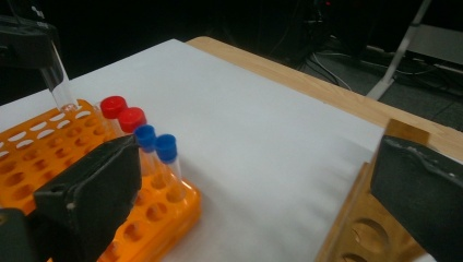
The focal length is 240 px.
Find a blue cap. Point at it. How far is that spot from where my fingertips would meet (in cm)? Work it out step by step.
Where the fingertips would meet: pixel (249, 148), depth ≈ 11.2 cm
Blue cap: pixel (145, 134), depth ≈ 18.1 cm
Ahead = object depth - fingertip depth = 18.1 - 11.2 = 6.9 cm
Right of the fingertips ≈ -7.4 cm
Down from the fingertips ≈ -0.6 cm
Straight-line distance = √(ahead² + right² + down²) = √(6.9² + (-7.4)² + (-0.6)²) = 10.1 cm
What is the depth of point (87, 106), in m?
0.313
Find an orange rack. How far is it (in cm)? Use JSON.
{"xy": [47, 142], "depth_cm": 26.8}
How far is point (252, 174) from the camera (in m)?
0.292
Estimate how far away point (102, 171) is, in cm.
6.4
